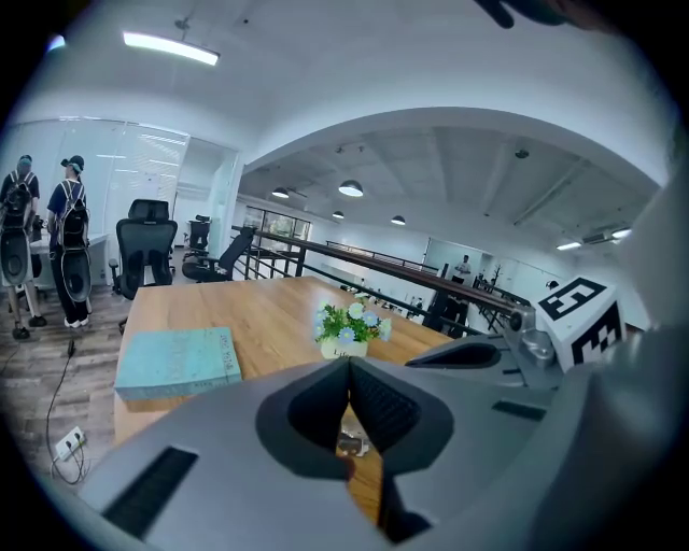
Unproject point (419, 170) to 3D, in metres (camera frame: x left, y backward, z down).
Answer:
(-1.603, -2.960, -2.256)

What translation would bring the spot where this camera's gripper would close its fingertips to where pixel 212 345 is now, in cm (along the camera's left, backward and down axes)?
(29.4, -17.0, 10.0)

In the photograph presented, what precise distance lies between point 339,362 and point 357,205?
18.412 feet

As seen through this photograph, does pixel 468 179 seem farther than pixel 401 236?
No

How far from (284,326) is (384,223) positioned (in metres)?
4.878

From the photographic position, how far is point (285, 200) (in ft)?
15.315

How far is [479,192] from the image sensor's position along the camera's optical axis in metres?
2.810

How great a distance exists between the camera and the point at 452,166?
2446 millimetres

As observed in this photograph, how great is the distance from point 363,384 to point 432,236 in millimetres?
4901

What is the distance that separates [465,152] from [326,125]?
2.433 metres

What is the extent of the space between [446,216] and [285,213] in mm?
4919

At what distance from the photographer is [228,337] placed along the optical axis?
32.3 cm

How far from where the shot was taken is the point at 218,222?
8.214 ft

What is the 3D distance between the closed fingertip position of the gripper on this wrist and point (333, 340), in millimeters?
288

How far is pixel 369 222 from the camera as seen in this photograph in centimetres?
502.0

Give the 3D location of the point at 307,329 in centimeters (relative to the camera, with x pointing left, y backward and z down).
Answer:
(11.9, -50.3, 17.6)

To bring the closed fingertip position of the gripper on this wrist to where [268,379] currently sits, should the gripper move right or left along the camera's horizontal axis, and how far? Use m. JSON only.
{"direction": "left", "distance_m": 0.046}

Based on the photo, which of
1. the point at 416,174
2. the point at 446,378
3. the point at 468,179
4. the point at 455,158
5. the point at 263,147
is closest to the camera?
the point at 446,378

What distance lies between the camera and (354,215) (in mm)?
5238

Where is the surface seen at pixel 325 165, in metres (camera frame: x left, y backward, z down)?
(0.466, -3.570, -2.739)

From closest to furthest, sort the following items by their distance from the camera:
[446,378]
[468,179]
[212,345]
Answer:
[446,378] < [212,345] < [468,179]

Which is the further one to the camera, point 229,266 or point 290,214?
point 290,214

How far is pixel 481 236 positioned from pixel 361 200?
3.750 metres

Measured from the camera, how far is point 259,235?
1.883 meters

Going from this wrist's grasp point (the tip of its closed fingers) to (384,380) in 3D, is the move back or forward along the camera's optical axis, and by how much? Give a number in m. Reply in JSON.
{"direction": "back", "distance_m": 0.038}

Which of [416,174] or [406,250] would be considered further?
[406,250]

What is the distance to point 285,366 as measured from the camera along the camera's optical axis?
0.336 metres
